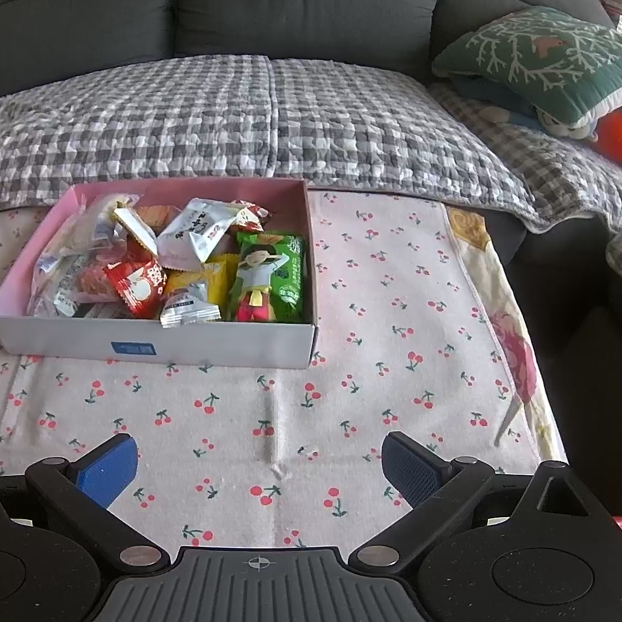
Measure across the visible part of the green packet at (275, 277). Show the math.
Actual size ≈ 4.6 cm
Edge pixels: (236, 276), (301, 278)
Size in pixels = √((301 - 236)² + (278 - 276)²) = 65 px
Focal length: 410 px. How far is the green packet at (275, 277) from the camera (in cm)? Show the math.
Distance = focal length · actual size / size in pixels = 410 · 4.6 / 65 = 29.0 cm
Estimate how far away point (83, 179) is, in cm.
40.5
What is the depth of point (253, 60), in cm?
65.2
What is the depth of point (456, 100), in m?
0.628
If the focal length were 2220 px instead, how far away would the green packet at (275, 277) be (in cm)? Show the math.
Distance = focal length · actual size / size in pixels = 2220 · 4.6 / 65 = 157.1 cm
